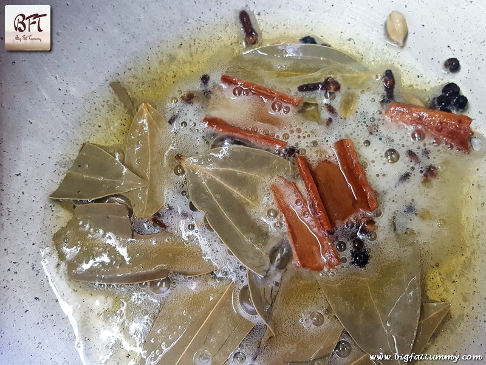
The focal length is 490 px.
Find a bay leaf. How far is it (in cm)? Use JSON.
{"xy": [121, 249], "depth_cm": 19.7}
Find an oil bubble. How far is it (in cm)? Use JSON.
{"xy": [246, 301], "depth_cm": 19.5}
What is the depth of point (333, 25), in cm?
22.1
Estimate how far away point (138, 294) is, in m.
0.203
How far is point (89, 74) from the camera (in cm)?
21.7
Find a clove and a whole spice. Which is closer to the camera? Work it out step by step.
Clove: pixel (248, 29), depth ≈ 21.9 cm
Whole spice: pixel (304, 229), depth ≈ 19.7 cm
Depths: 19.7 < 21.9
Closer: whole spice
